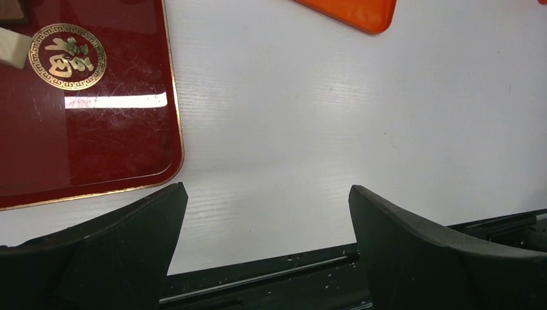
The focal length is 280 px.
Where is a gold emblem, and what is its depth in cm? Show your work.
Position in the image: (67, 55)
Opposite edges: (60, 87), (76, 26)
Size in the image = √((76 - 60)² + (87 - 26)²) = 63 px
True size ≈ 5.5 cm
Depth = focal length · true size / size in the image = 280 · 5.5 / 63 = 24.4 cm
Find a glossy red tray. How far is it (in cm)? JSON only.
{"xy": [91, 134], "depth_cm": 24.6}
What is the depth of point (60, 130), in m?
0.238
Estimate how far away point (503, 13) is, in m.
0.440
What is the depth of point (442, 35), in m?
0.395
